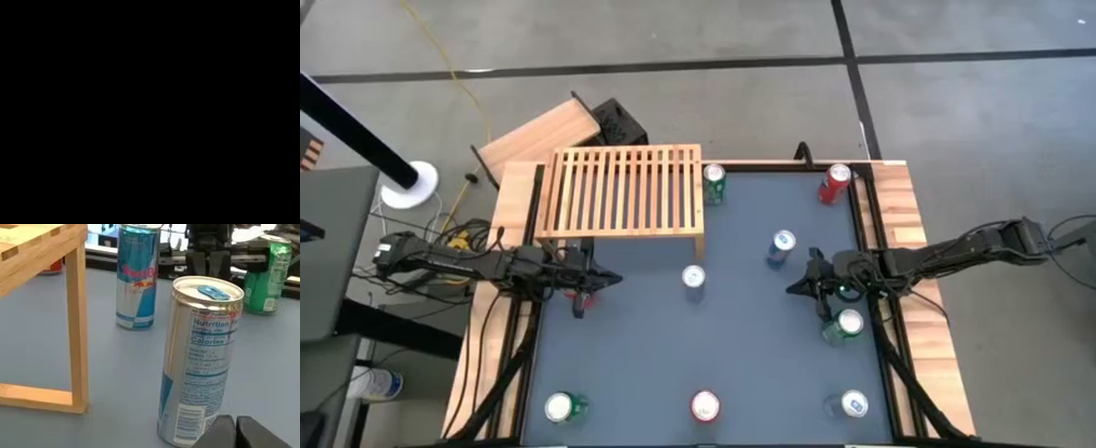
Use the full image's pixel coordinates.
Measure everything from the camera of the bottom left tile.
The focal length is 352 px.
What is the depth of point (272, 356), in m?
0.465
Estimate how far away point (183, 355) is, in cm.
26.2
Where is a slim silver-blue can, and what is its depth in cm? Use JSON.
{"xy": [199, 358], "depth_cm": 26.2}
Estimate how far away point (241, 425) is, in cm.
9.8
